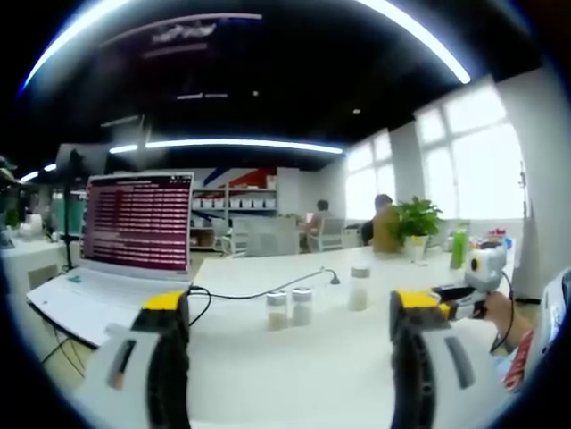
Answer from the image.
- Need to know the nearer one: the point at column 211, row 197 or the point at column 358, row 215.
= point at column 358, row 215
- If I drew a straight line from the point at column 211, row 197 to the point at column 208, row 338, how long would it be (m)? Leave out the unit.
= 4.91
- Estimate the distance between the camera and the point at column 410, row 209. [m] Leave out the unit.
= 0.98
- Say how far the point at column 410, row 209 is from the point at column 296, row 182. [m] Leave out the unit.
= 4.41
